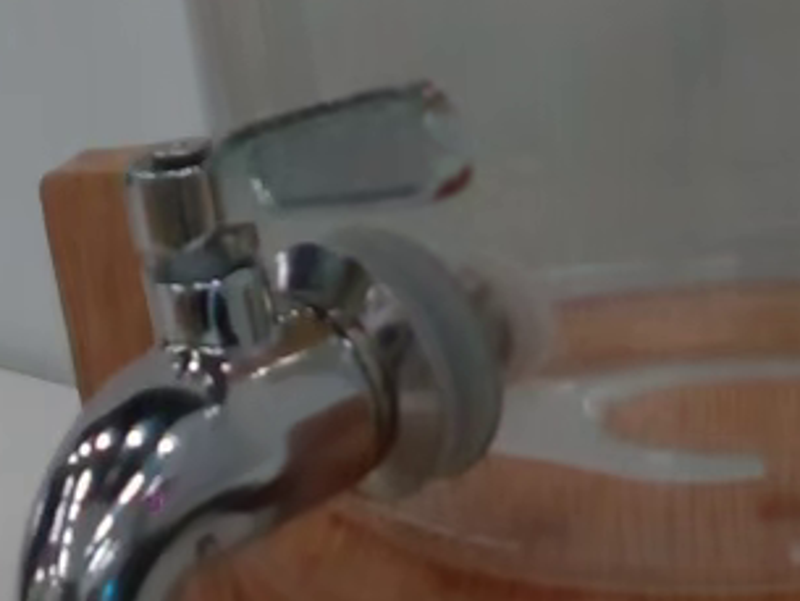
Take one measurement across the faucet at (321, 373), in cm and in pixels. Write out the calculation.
Actual size: about 5.3 cm
Edge pixels: (62, 441), (506, 326)
Size in pixels = sqrt((506 - 62)^2 + (441 - 326)^2) = 459 px
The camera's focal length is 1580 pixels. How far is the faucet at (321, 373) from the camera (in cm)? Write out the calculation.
Distance from the camera = focal length * actual size / size in pixels = 1580 * 5.3 / 459 = 18.2 cm
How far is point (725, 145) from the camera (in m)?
0.18
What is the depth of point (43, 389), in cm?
55.7
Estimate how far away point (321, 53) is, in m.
0.19
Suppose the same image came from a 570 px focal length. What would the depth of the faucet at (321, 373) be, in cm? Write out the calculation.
Distance from the camera = focal length * actual size / size in pixels = 570 * 5.3 / 459 = 6.6 cm
